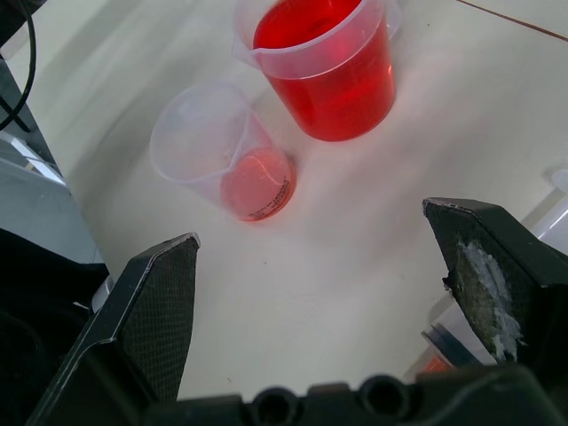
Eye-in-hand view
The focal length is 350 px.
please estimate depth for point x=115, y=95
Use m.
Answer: 0.384 m.
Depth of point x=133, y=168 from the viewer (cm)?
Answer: 33.0 cm.
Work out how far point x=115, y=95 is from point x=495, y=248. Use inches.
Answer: 16.2 in.
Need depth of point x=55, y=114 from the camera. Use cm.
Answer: 40.9 cm.
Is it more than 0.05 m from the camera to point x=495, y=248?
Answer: Yes.
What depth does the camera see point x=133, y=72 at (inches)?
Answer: 15.3 in.
